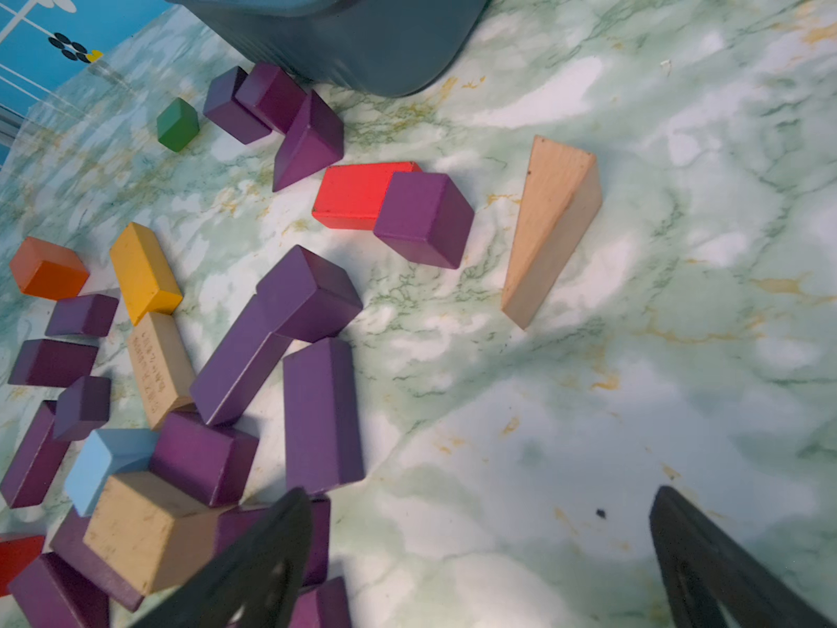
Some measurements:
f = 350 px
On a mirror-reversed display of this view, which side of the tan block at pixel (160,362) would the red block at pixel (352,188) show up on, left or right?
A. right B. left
B
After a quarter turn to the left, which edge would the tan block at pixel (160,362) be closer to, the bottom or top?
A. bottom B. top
A
